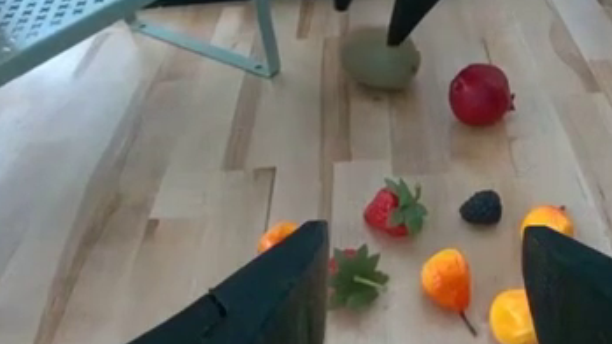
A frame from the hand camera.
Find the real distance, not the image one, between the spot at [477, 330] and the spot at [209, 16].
Somewhere around 45.5 centimetres.
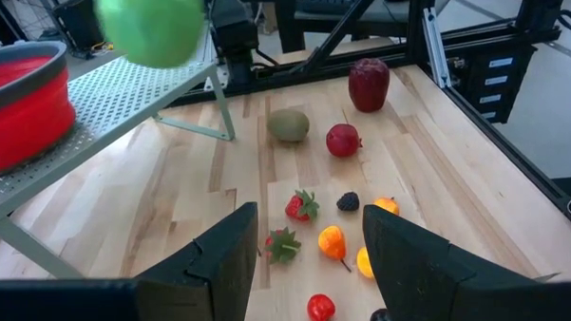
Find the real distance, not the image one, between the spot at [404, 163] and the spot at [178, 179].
Somewhere around 33.1 centimetres.
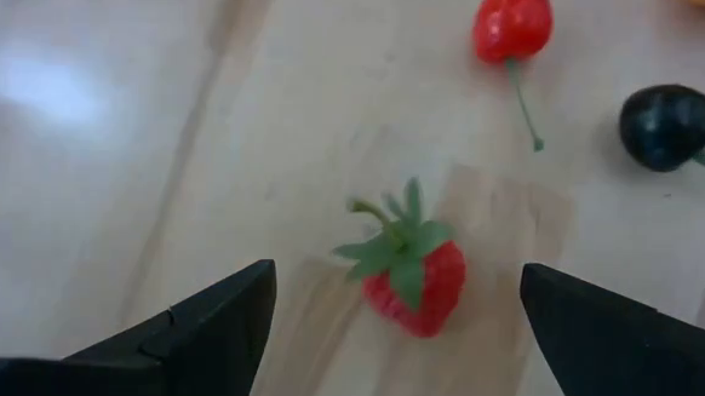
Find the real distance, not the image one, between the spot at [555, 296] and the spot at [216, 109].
Somewhere around 13.7 centimetres.
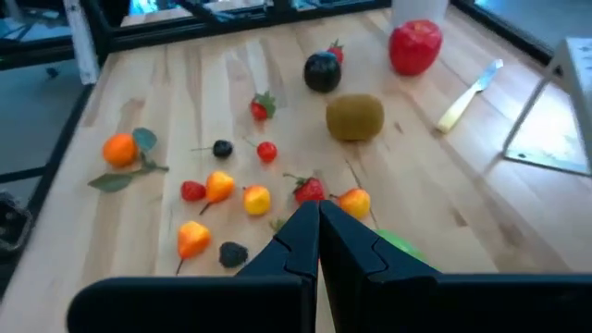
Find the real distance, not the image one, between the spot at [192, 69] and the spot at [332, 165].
Somewhere around 33.2 centimetres.
